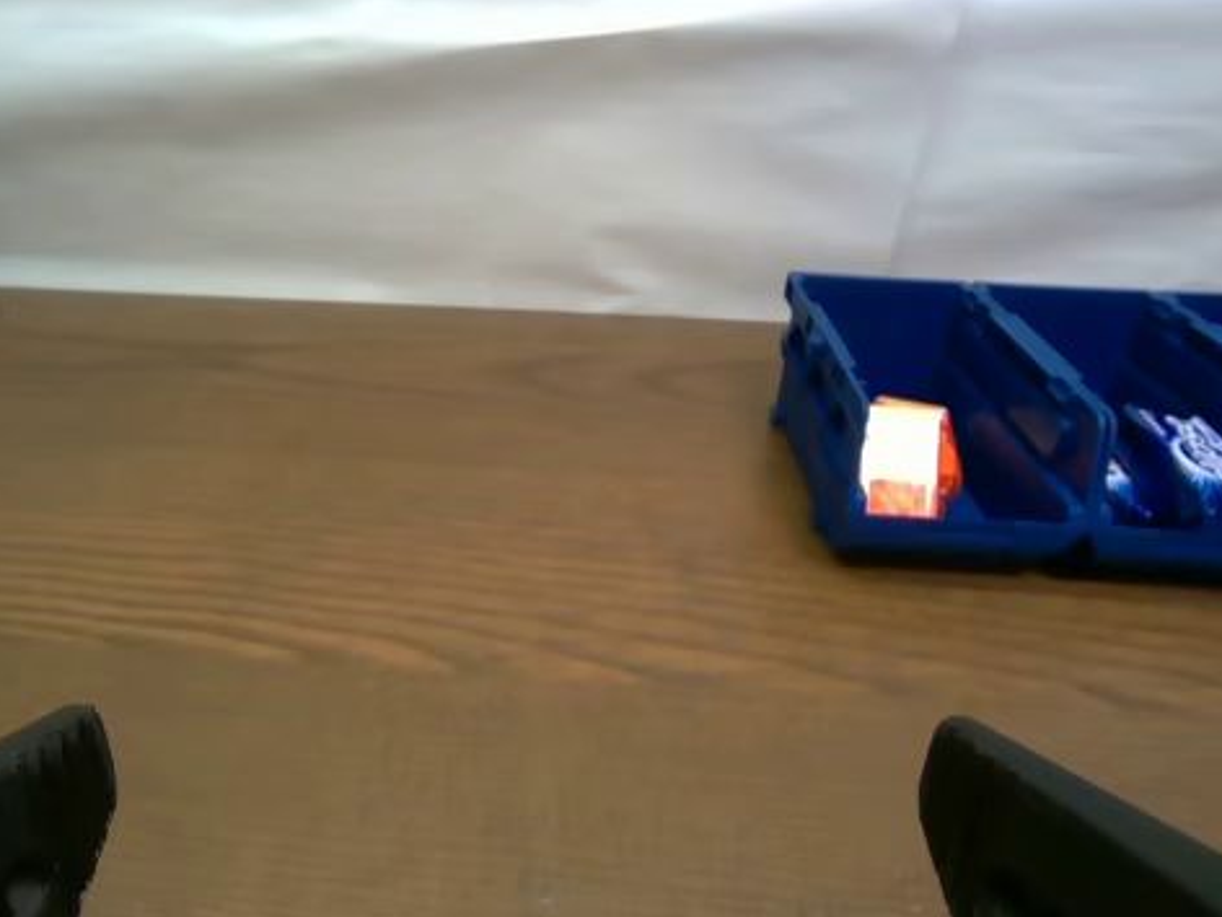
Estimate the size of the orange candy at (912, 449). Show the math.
Real size ≈ 5.3 cm
Edges: (907, 516), (917, 402)
Apparent size = √((917 - 907)² + (516 - 402)²) = 114 px
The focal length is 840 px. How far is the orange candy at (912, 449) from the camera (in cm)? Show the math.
Distance from the camera = focal length · real size / apparent size = 840 · 5.3 / 114 = 39.1 cm
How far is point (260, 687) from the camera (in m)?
0.317
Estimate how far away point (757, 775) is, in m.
0.286
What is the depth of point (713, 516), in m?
0.409
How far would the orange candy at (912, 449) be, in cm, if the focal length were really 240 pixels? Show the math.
Distance from the camera = focal length · real size / apparent size = 240 · 5.3 / 114 = 11.2 cm
